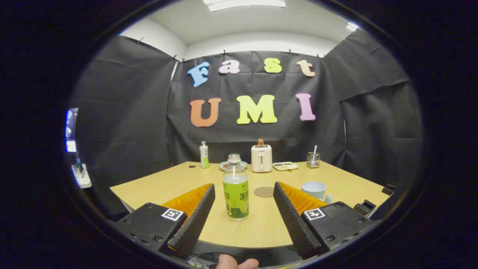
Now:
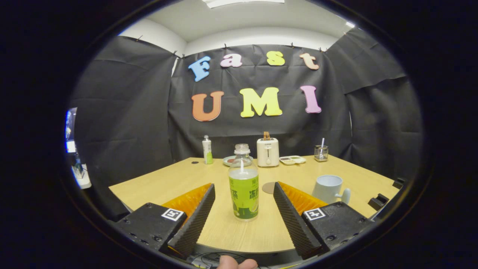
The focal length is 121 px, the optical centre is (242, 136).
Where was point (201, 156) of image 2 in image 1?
[198, 160]
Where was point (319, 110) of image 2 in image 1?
[313, 117]
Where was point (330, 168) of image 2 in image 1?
[321, 174]
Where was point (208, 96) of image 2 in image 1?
[206, 102]
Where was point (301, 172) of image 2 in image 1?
[293, 178]
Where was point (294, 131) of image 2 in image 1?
[288, 138]
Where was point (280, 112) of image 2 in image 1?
[275, 119]
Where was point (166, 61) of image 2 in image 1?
[166, 65]
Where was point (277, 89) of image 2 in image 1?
[273, 97]
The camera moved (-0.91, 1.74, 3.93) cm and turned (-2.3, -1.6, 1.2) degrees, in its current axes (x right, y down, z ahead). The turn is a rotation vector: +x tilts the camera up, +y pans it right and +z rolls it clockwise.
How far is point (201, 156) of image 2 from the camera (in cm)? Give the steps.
In image 1: (198, 160)
Lens distortion: too large to triangulate
Depth by eye ~ 99.6 cm
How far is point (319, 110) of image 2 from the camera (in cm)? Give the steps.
In image 1: (313, 117)
Lens distortion: too large to triangulate
Depth by eye ~ 86.6 cm
